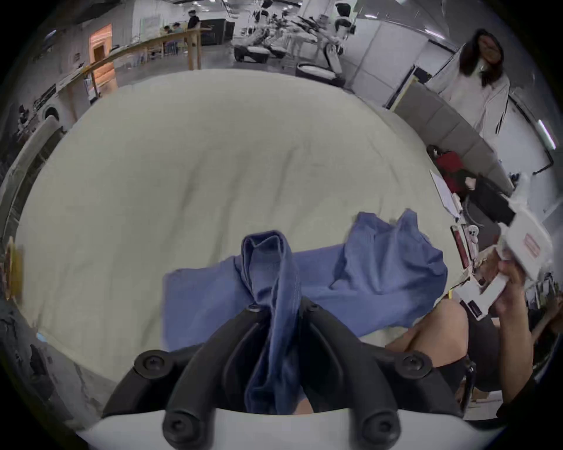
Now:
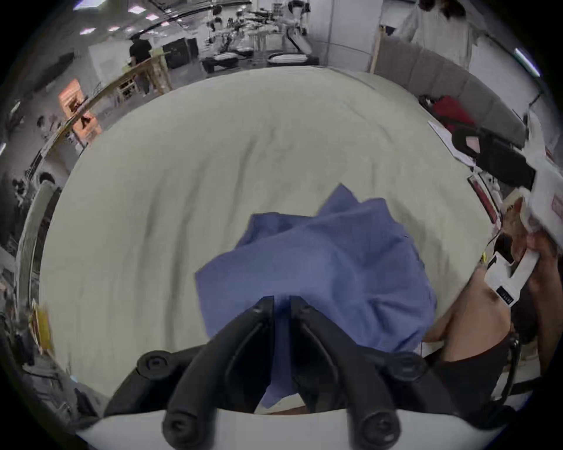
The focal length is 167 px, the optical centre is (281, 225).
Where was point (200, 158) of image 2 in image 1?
[240, 147]
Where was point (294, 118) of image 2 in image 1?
[325, 139]
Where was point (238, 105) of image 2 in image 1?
[276, 108]
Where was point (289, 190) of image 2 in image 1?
[317, 202]
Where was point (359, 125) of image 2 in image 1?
[375, 160]
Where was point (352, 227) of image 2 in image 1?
[363, 243]
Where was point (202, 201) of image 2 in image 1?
[242, 189]
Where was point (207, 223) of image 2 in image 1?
[246, 210]
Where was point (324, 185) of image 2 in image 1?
[343, 205]
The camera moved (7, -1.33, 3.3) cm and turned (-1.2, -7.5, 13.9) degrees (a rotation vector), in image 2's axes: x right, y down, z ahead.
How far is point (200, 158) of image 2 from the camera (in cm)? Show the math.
In image 1: (240, 147)
Lens distortion: too large to triangulate
Depth ≈ 25.6 cm
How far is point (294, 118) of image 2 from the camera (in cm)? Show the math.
In image 1: (325, 139)
Lens distortion: too large to triangulate
Depth ≈ 31.2 cm
